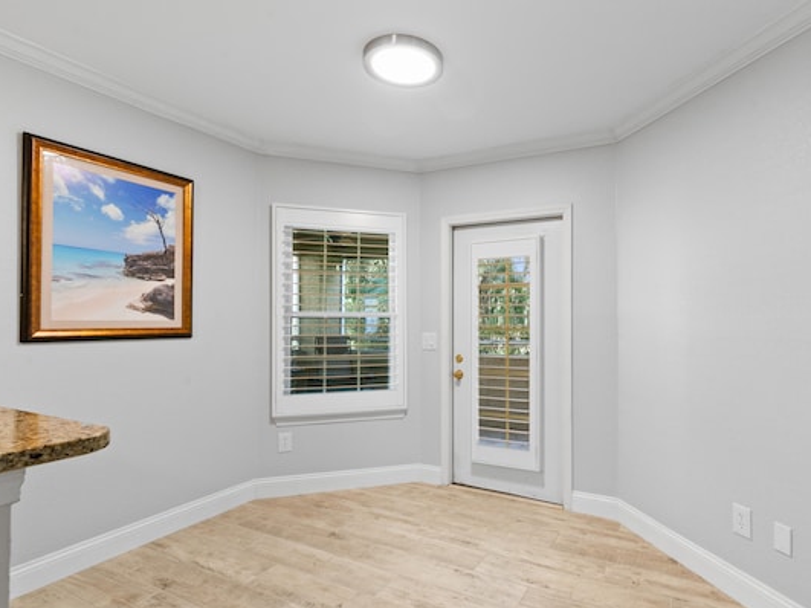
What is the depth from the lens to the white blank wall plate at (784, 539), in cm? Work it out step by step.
Edge pixels: (783, 523), (782, 554)
True span parallel to the image plane ≈ 12.8 cm
Apparent span = √((783 − 782)² + (554 − 523)²) = 31 px
Focal length ≈ 470 px
Distance = focal length × true span ÷ apparent span = 470 × 12.8 ÷ 31 = 194.1 cm
